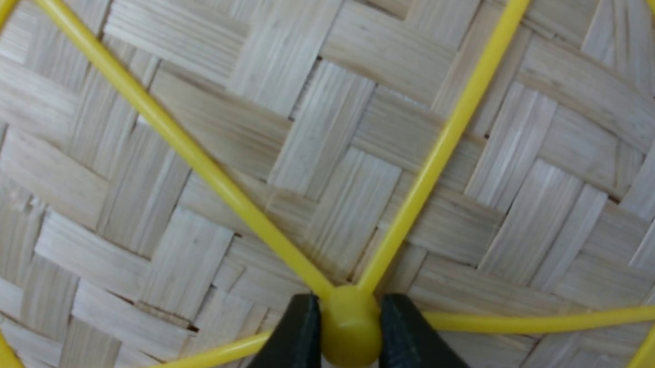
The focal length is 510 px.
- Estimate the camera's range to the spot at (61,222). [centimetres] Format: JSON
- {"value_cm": 12.3}
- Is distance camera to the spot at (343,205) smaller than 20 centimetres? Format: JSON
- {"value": true}
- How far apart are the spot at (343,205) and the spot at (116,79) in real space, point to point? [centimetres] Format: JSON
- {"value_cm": 5.7}
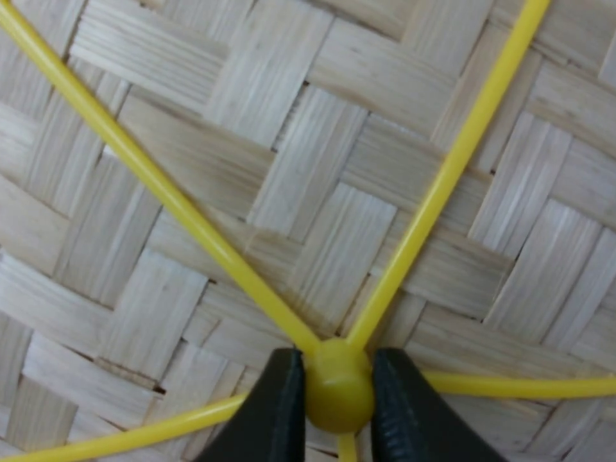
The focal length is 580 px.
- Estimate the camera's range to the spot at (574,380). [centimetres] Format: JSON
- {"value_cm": 12.4}
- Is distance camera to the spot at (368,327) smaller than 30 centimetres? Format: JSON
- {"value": true}
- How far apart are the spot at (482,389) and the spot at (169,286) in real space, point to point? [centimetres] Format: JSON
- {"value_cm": 6.8}
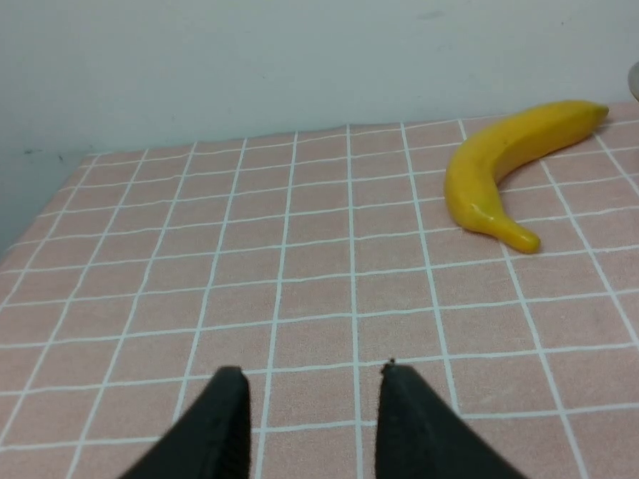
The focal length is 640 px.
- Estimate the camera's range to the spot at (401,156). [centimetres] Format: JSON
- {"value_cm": 51.0}
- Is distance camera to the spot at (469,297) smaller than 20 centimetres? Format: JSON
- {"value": false}
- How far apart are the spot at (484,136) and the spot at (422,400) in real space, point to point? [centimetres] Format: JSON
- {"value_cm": 38.2}
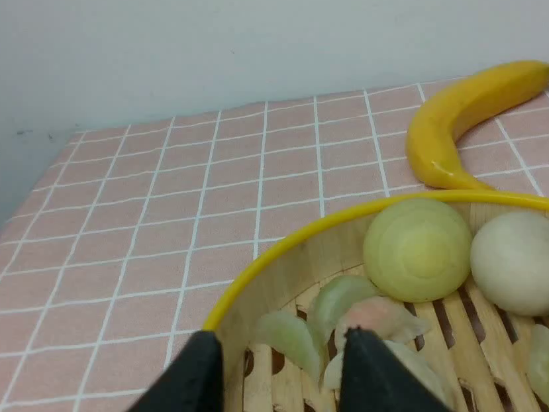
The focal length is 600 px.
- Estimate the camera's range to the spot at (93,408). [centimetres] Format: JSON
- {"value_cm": 30.2}
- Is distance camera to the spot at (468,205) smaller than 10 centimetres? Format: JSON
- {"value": false}
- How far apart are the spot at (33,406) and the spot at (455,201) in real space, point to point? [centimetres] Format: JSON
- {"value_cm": 24.8}
